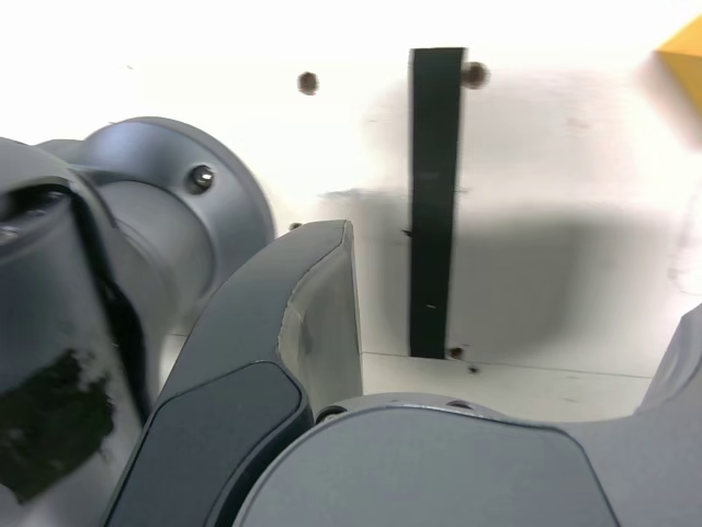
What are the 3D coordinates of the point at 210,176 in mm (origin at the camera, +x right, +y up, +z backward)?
(-59, 38, -183)

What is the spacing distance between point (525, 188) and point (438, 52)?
0.064 meters

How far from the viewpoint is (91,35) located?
17.6 cm

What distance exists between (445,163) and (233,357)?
0.130 m

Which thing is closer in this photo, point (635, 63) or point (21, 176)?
point (21, 176)

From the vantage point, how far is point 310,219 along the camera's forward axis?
200 millimetres

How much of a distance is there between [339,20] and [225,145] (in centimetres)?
7.1

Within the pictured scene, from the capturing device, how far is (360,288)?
0.216m

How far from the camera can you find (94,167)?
181 millimetres

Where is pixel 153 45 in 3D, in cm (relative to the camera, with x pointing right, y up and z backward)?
(-8.0, 8.9, -17.4)

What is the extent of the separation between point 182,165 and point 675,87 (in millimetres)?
188

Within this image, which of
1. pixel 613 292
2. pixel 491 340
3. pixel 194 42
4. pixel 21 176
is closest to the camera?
pixel 21 176

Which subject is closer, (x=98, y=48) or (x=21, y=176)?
(x=21, y=176)

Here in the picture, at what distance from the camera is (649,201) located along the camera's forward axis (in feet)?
0.555

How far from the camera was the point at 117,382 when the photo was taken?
0.442ft

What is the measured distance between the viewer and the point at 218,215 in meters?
0.187

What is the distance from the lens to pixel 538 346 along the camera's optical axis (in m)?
0.214

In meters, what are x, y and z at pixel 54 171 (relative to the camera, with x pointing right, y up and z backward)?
(-0.079, 0.025, -0.114)

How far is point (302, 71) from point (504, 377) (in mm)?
180

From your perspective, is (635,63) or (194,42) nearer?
(635,63)

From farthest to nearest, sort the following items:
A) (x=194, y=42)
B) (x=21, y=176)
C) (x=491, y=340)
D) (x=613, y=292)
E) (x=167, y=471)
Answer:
(x=491, y=340), (x=613, y=292), (x=194, y=42), (x=21, y=176), (x=167, y=471)

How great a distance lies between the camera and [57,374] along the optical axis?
113mm

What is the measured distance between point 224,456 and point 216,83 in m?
0.159
